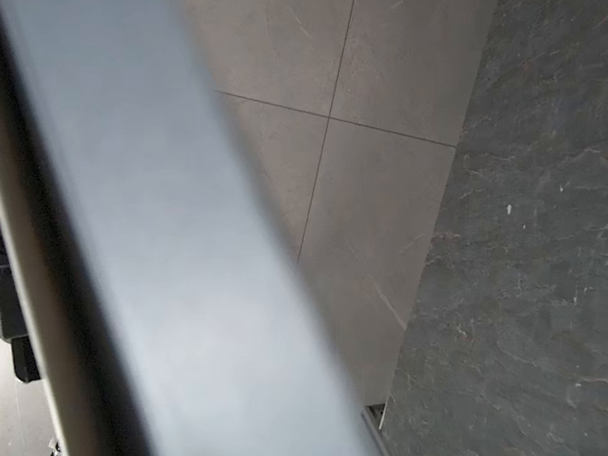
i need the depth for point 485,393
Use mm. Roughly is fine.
498

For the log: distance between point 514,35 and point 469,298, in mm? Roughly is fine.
301

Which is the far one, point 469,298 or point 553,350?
point 469,298

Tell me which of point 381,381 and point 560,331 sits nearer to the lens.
point 560,331

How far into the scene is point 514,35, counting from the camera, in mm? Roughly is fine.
567

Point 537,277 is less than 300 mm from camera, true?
No.

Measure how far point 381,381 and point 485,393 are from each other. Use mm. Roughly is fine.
303

